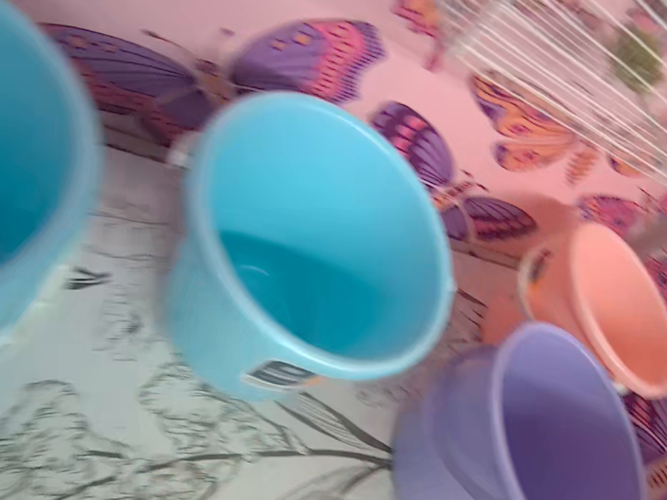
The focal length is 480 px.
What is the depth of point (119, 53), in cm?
40.1
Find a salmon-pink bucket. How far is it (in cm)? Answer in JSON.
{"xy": [639, 341], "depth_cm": 65.0}
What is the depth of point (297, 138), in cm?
37.9
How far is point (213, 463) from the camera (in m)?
0.408
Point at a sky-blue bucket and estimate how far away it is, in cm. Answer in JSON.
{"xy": [354, 228], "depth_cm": 44.2}
